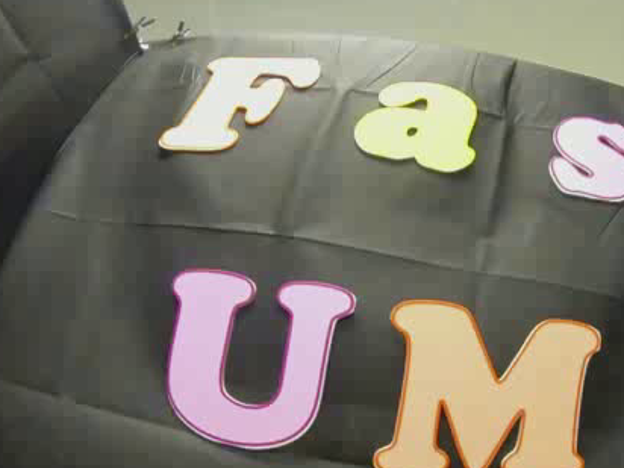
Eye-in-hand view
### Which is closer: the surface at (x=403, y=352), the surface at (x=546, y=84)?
The surface at (x=403, y=352).

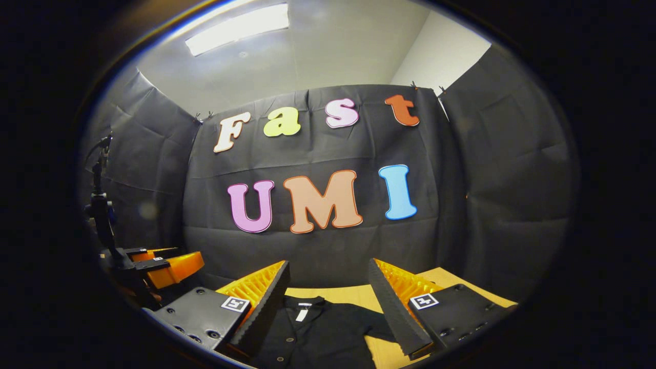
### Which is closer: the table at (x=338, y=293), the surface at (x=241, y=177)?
The table at (x=338, y=293).

